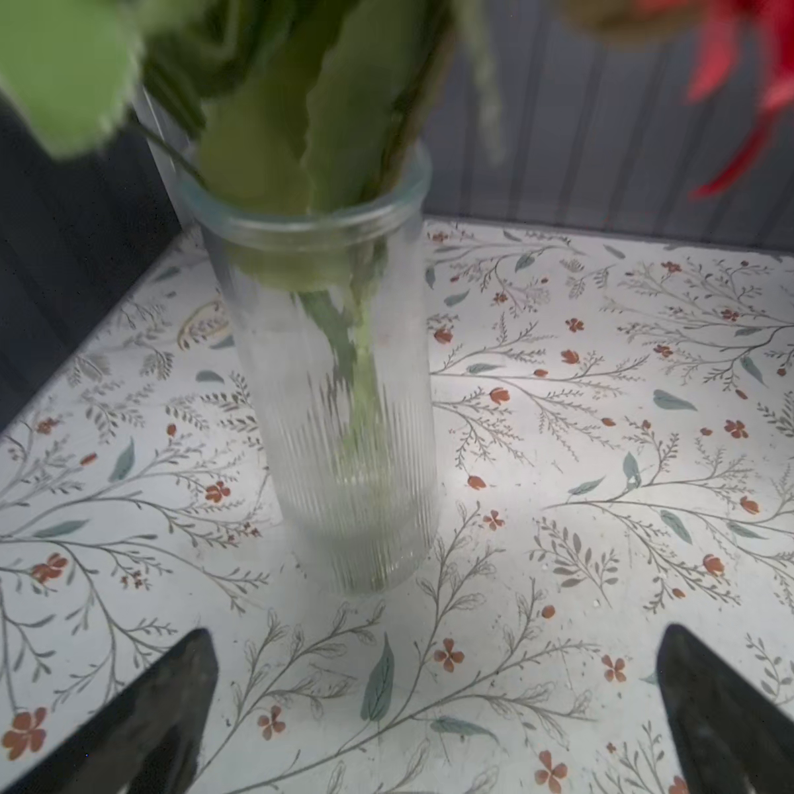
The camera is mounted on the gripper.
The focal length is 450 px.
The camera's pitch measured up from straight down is 41°.
